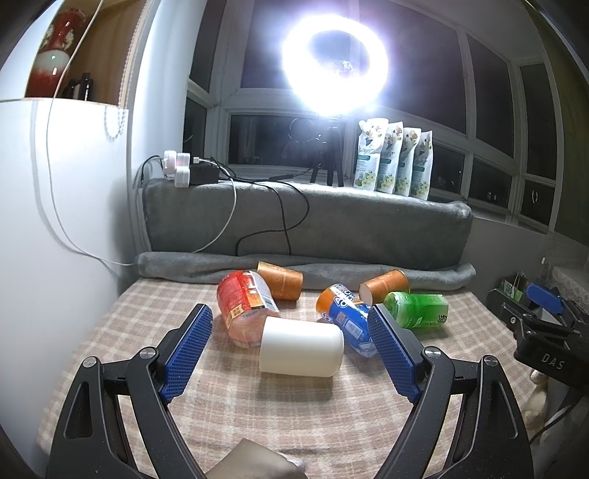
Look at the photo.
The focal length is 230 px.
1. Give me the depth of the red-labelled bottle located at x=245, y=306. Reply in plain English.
Looking through the camera, the red-labelled bottle located at x=245, y=306 is about 0.284 m away.
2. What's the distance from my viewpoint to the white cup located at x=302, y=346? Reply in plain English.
Along the camera's viewing axis, the white cup located at x=302, y=346 is 0.242 m out.
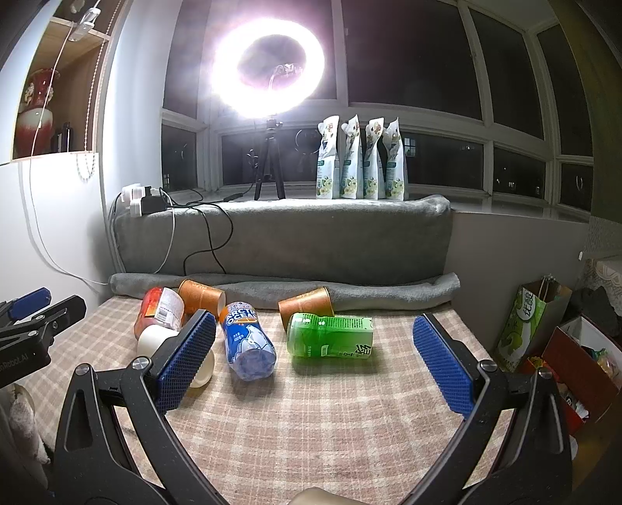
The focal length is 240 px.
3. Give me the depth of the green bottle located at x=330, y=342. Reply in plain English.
Looking through the camera, the green bottle located at x=330, y=342 is about 0.309 m away.
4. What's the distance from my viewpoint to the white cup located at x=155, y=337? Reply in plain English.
Along the camera's viewing axis, the white cup located at x=155, y=337 is 0.257 m out.
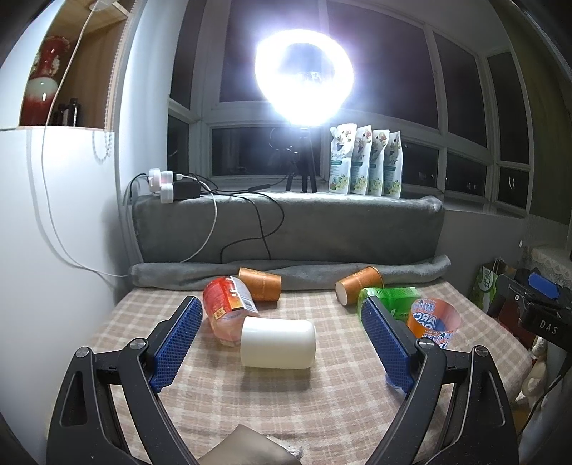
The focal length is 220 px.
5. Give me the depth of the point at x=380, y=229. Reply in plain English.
Looking through the camera, the point at x=380, y=229 is about 0.509 m away.
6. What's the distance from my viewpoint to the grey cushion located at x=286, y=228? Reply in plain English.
Along the camera's viewing axis, the grey cushion located at x=286, y=228 is 0.498 m out.
